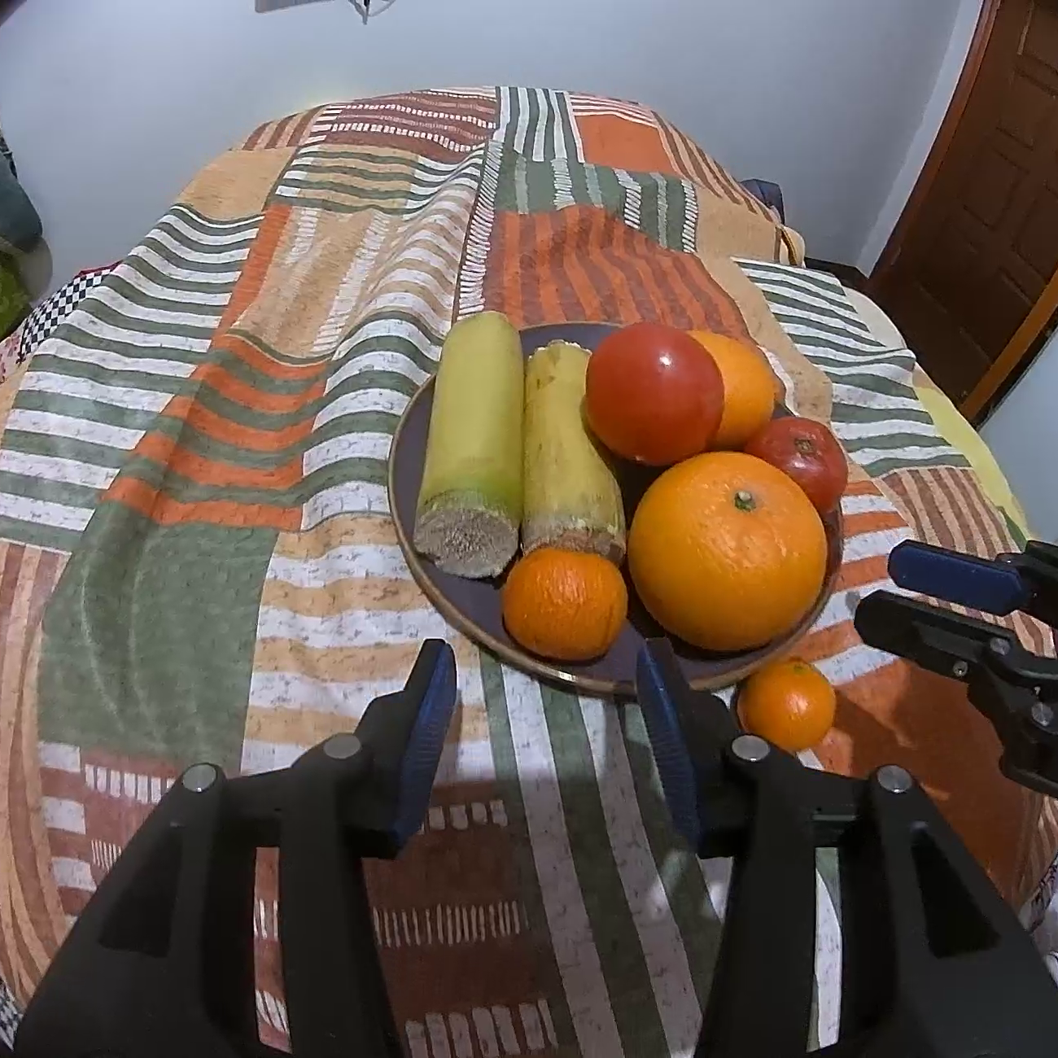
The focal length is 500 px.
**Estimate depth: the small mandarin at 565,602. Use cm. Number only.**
14.0

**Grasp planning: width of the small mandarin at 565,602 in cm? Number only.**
3.7

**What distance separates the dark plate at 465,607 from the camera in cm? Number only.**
16.3

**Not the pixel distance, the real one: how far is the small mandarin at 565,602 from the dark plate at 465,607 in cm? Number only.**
4.0

